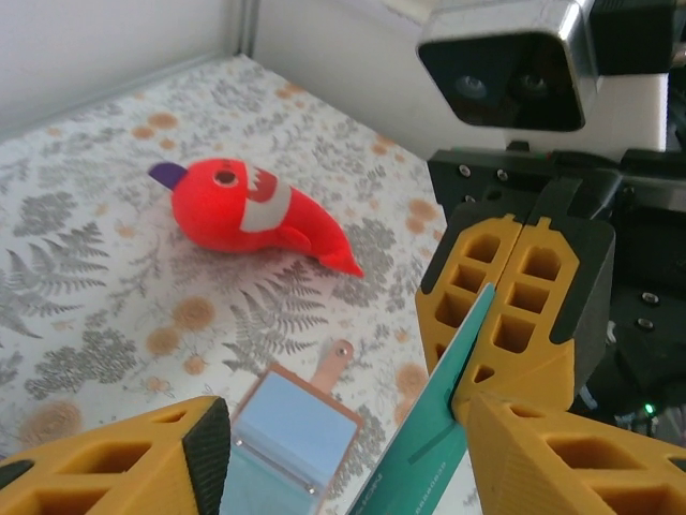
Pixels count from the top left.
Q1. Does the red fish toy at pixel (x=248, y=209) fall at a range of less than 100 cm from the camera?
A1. yes

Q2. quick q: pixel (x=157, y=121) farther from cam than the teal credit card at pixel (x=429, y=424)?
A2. yes

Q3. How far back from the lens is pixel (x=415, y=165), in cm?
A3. The distance between the lens and pixel (x=415, y=165) is 70.8 cm.

